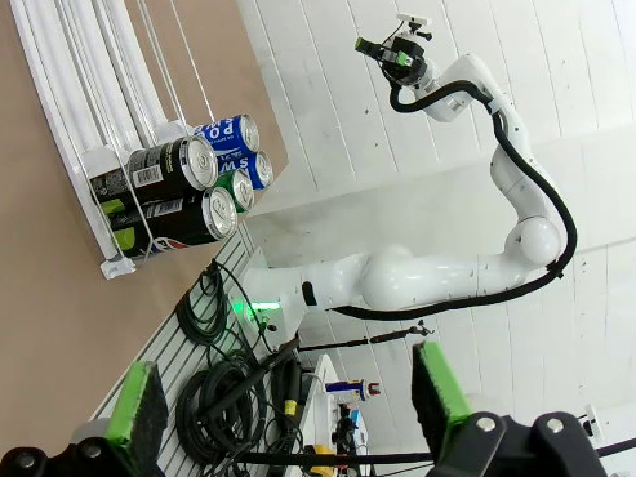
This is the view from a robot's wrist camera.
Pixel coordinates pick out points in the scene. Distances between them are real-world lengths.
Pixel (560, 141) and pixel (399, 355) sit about 141 centimetres from each other.
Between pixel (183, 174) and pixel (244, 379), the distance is 65 centimetres.
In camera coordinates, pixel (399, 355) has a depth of 253 centimetres.
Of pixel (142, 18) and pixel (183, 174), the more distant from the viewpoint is pixel (142, 18).
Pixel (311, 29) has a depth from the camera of 185 centimetres.
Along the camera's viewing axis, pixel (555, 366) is 241 centimetres out.
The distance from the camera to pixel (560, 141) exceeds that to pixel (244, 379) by 90 centimetres.
